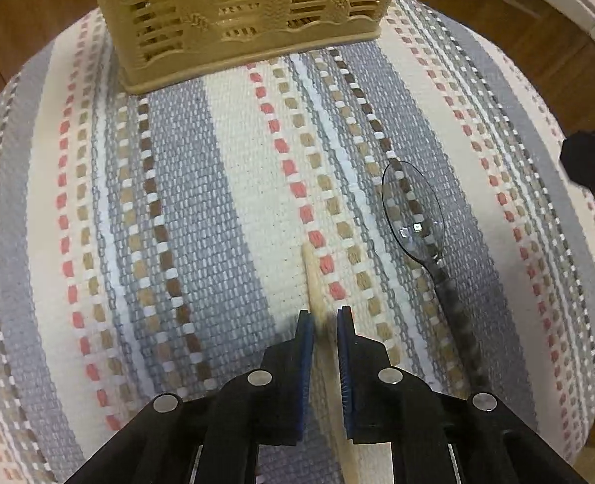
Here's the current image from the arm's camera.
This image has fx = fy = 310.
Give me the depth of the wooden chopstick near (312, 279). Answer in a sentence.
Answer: The camera's distance to the wooden chopstick near (312, 279) comes out to 0.137 metres.
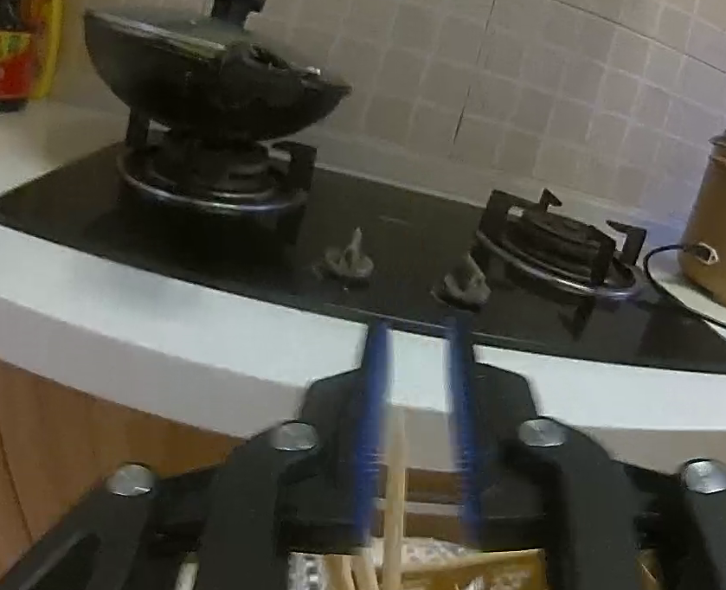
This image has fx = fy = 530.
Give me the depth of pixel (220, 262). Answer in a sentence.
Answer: The camera's distance to pixel (220, 262) comes out to 0.406 metres.
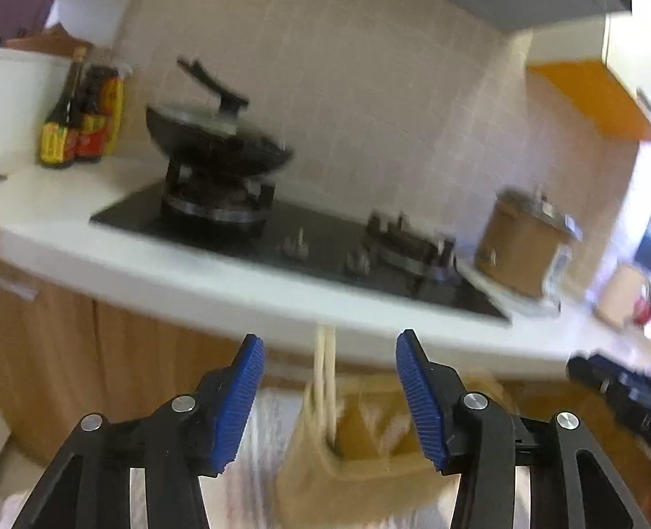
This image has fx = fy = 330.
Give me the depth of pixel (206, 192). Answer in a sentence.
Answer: The camera's distance to pixel (206, 192) comes out to 0.561 metres.
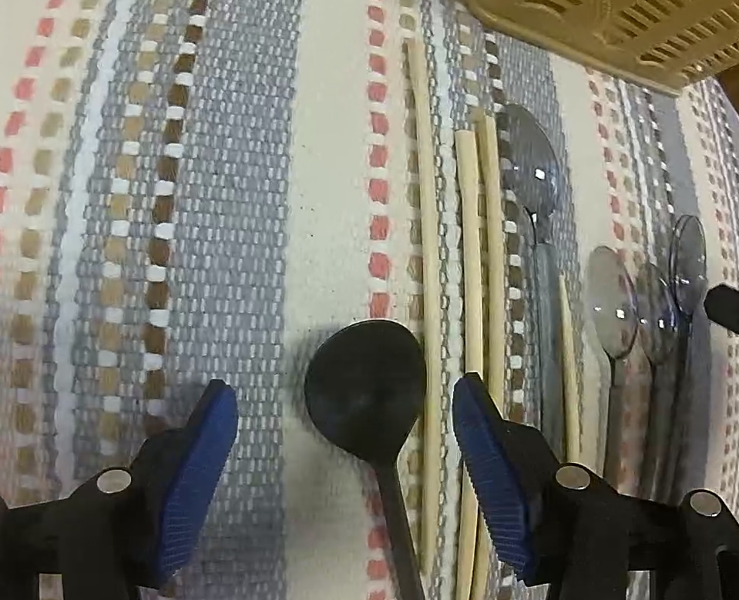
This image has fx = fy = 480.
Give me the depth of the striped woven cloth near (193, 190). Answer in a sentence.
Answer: The camera's distance to the striped woven cloth near (193, 190) comes out to 0.135 metres.
